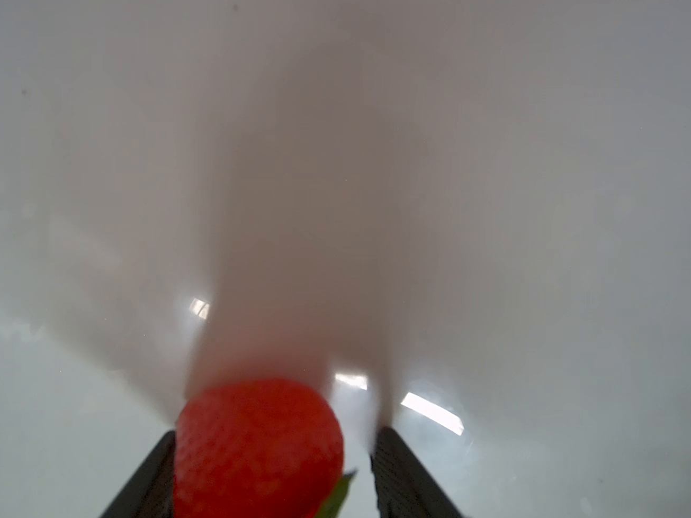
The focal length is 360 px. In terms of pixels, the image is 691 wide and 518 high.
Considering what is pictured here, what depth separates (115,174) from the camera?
7.0 cm

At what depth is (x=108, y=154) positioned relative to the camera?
0.068 m

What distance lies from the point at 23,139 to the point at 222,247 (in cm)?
4.8

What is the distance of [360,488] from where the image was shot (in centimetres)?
10.6

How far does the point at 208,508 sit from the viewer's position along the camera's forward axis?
0.072 meters

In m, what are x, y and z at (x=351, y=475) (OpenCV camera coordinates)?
(0.001, 0.057, 0.103)

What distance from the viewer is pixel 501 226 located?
8.0 cm

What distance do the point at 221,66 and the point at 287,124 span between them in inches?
0.64

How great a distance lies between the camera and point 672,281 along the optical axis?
0.086m

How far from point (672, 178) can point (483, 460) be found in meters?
0.072

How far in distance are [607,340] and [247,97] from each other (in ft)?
0.302

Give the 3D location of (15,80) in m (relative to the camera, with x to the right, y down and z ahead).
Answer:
(-0.067, -0.034, 0.061)

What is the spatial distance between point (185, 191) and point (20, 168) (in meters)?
0.038

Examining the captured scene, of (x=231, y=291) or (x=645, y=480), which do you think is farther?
(x=645, y=480)

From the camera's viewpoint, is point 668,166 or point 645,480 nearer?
point 668,166

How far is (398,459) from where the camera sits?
3.36 inches

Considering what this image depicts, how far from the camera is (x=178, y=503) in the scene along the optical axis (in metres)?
0.074

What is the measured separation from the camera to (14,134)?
0.064 metres

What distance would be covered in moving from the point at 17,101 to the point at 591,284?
0.126 metres

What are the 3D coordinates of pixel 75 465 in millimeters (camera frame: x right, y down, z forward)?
(-84, 61, 99)
